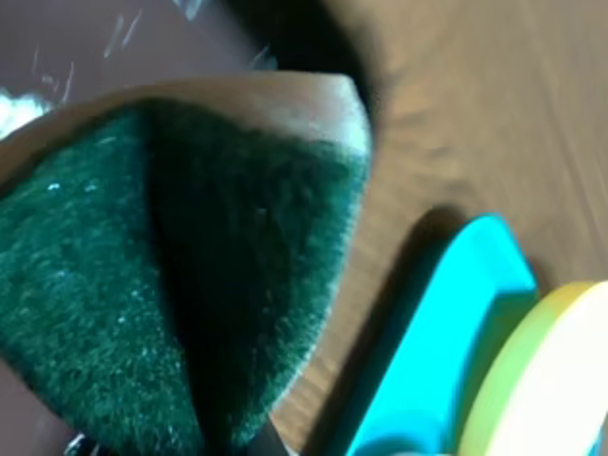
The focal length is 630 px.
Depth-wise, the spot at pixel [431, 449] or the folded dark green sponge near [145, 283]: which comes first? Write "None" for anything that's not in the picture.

The folded dark green sponge near [145, 283]

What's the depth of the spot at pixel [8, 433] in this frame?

Approx. 15.7 centimetres

